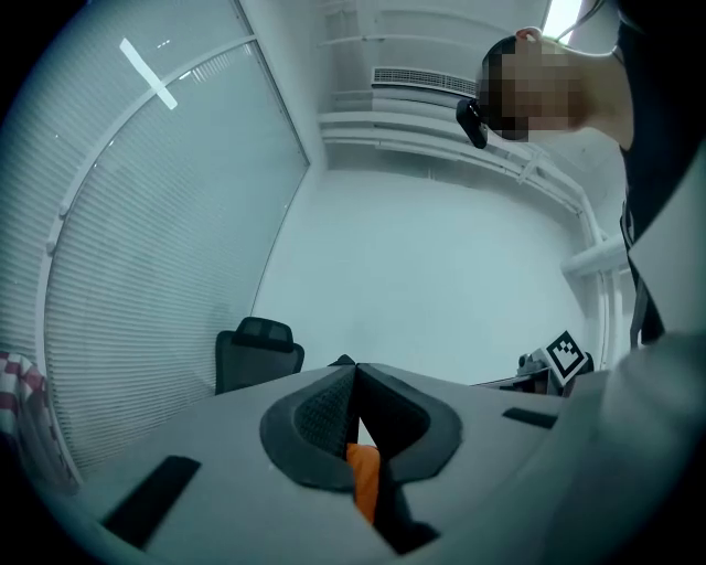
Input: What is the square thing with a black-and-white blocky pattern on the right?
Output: It is a printed visual marker, similar to a QR code.
Input: Say the depth of the spot at [460, 363]. In centimetres, please.
Output: 102.2
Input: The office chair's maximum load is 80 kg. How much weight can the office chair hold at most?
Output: The office chair can hold at most 80 kg.
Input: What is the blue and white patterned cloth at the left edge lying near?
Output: The cloth is red and white, not blue; it's near the blinds.
Input: I want to know how far the chair @ [255, 347] is from the camera. In centimetres, please.
Output: 86.0
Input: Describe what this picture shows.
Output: A wide-angle view from a gripper over a grey table in a white room, with a person leaning in at the upper right, blinds on the left and a dark chair in the background.
Input: Depth of the spot at [250, 227] from the viewer? In centimetres, please.
Output: 92.7
